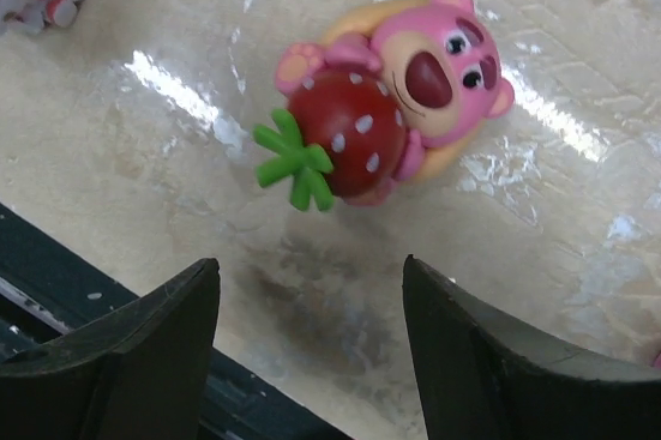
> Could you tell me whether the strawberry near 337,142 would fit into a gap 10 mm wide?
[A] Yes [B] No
[B] No
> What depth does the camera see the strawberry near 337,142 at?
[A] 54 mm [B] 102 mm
[B] 102 mm
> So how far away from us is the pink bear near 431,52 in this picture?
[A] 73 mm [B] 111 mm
[B] 111 mm
